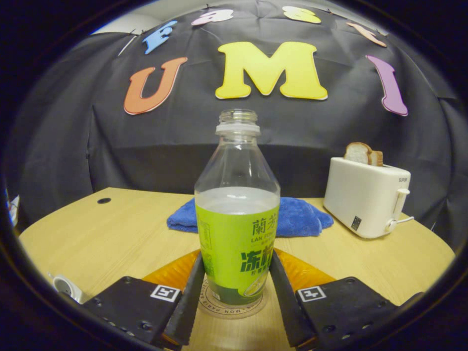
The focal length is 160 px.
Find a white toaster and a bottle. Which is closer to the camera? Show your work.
White toaster: at (366, 192), depth ≈ 24.1 cm
Bottle: at (237, 192), depth ≈ 9.1 cm
Compare the depths: 9.1 < 24.1
Answer: bottle
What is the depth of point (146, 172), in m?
0.553
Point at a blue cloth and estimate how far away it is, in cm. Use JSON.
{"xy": [304, 221], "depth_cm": 30.4}
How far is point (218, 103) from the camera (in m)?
0.453
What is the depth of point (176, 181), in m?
0.531
